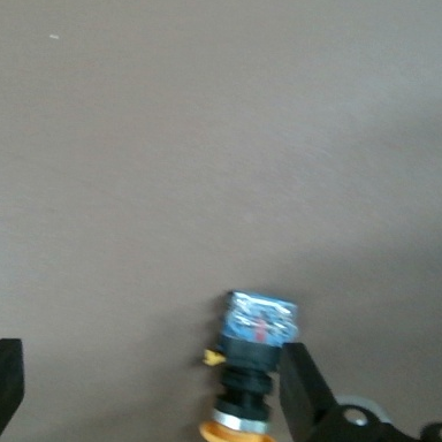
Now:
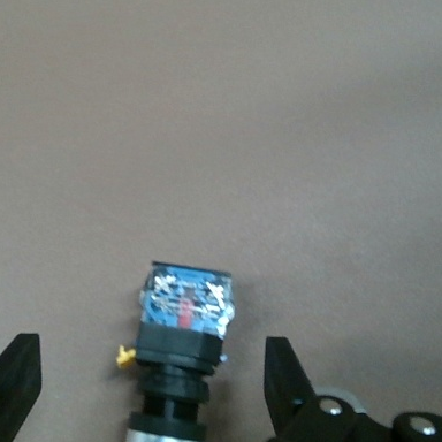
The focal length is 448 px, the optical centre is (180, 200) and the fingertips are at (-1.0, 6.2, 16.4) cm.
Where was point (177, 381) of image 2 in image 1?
[252, 380]
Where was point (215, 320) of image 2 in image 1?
[283, 337]
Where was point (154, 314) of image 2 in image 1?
[237, 331]
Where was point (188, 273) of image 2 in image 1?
[264, 299]
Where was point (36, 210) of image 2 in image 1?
[130, 227]
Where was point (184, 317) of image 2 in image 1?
[260, 334]
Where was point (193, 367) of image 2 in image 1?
[265, 370]
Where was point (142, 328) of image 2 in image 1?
[227, 340]
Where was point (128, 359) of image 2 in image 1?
[216, 363]
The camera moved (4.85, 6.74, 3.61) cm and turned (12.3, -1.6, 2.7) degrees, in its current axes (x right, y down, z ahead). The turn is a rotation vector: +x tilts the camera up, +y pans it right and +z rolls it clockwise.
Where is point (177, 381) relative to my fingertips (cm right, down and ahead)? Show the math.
In image 1: (252, 380)
Lens distortion: small
With the camera's turn undone = (252, 380) rotated by (-12.3, 1.6, -2.7) degrees = (286, 501)
Disparity in y = 501 - 381 = 120 px
Pixels from centre = 501 - 200 = 301 px
Depth = (focal length × move down - pixels from centre × move ahead) / disparity = (448 × 6.74 - 301 × 3.61) / 120 = (3019.52 - 1086.61) / 120 = 1932.91 / 120 = 16.1 cm
Right of the camera = (x - centre x) × depth / focal length = (177 - 180) × 16.1 / 448 = -0.1 cm
Down from the camera = (y - centre y) × depth / focal length = (381 - 200) × 16.1 / 448 = 6.5 cm
From the fingertips = (right, down, depth) - fingertips = (-0.1, 6.5, 16.1) - (-1.0, 6.2, 16.4) = (0.9, 0.3, -0.3) cm
Between the fingers? yes
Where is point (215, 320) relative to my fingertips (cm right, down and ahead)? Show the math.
In image 1: (283, 337)
Lens distortion: small
With the camera's turn undone = (283, 337) rotated by (-12.3, 1.6, -2.7) degrees = (316, 447)
Disparity in y = 447 - 320 = 127 px
Pixels from centre = 447 - 200 = 247 px
Depth = (focal length × move down - pixels from centre × move ahead) / disparity = (448 × 6.74 - 247 × 3.61) / 127 = (3019.52 - 891.67) / 127 = 2127.85 / 127 = 16.8 cm
Right of the camera = (x - centre x) × depth / focal length = (215 - 180) × 16.8 / 448 = 1.3 cm
Down from the camera = (y - centre y) × depth / focal length = (320 - 200) × 16.8 / 448 = 4.5 cm
From the fingertips = (right, down, depth) - fingertips = (1.3, 4.5, 16.8) - (-1.0, 6.2, 16.4) = (2.3, -1.7, 0.4) cm
Between the fingers? maybe
